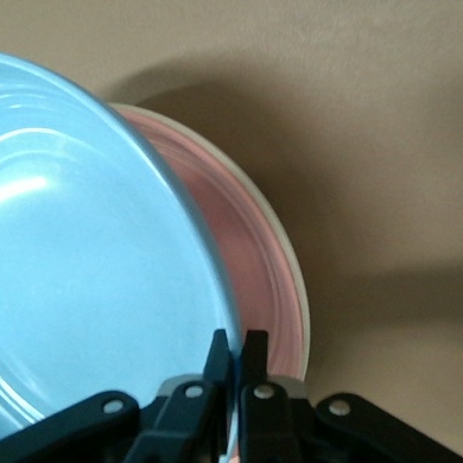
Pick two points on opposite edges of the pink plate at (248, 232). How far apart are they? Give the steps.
Real span ≈ 12.0 cm
Edges: (170, 119), (308, 355)
Span in pixels = √((308 − 170)² + (355 − 119)²) = 273 px
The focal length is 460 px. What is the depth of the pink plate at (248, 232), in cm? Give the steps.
Depth = focal length × real span ÷ span in pixels = 460 × 12.0 ÷ 273 = 20.2 cm
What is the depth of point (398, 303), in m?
0.208
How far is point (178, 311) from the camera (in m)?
0.173
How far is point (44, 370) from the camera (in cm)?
20.8
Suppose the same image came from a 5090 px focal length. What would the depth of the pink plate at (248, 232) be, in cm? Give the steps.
Depth = focal length × real span ÷ span in pixels = 5090 × 12.0 ÷ 273 = 223.7 cm
